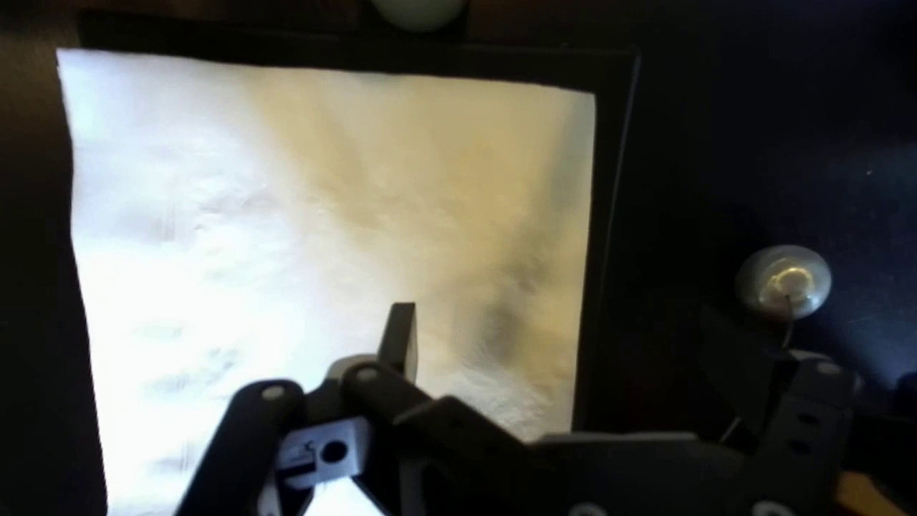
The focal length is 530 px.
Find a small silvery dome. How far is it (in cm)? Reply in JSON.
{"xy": [784, 282], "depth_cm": 25.2}
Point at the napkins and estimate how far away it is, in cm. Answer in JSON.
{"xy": [322, 180], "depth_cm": 17.1}
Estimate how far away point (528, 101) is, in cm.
16.8
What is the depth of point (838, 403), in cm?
10.2
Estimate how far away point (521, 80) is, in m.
0.213
